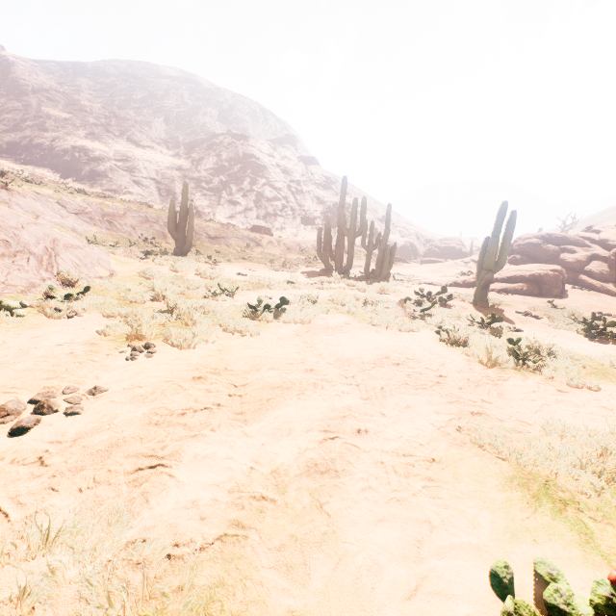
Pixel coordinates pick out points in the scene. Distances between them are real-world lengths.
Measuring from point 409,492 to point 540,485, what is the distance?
105 cm

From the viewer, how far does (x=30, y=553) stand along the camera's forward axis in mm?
1482

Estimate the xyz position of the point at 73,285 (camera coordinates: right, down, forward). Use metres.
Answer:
(-5.64, -0.54, 7.41)

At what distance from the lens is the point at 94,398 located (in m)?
2.97

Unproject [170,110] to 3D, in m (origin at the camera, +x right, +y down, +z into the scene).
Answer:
(-30.06, -43.35, 67.50)

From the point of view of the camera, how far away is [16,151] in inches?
1706

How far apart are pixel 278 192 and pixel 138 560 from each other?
172 feet

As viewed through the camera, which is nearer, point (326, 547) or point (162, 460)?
point (326, 547)

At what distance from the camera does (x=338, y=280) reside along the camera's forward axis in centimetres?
1414

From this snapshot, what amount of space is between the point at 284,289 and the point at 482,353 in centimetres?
635

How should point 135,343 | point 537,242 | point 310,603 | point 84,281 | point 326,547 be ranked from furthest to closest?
point 537,242
point 84,281
point 135,343
point 326,547
point 310,603

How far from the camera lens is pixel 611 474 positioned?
8.21ft

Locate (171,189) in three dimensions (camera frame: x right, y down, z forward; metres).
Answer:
(-19.91, -17.38, 45.03)

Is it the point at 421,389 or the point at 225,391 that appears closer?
the point at 225,391

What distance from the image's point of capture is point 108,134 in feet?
179

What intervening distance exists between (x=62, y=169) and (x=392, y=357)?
55.3 meters

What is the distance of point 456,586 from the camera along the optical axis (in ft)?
5.13

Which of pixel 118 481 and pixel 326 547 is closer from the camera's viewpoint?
pixel 326 547

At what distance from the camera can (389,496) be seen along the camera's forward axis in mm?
2096

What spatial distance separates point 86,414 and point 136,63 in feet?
344

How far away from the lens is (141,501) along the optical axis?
6.23 feet

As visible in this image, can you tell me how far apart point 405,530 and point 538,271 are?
1762 centimetres

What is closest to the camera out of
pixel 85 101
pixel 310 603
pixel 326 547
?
pixel 310 603
